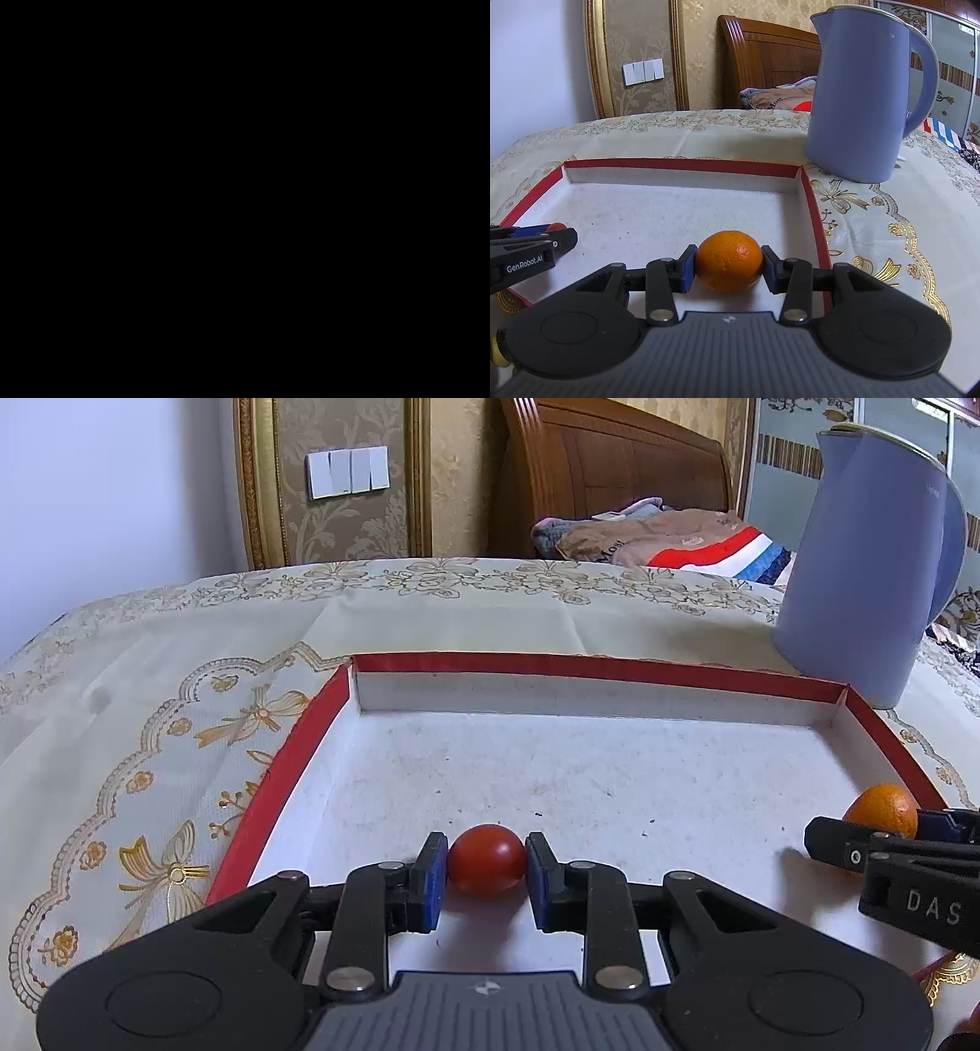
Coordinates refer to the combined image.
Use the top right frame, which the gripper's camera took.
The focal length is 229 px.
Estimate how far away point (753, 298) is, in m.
0.148
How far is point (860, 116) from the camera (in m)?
0.234
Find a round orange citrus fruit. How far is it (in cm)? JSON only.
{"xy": [730, 264], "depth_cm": 11.4}
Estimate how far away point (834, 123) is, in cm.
26.1
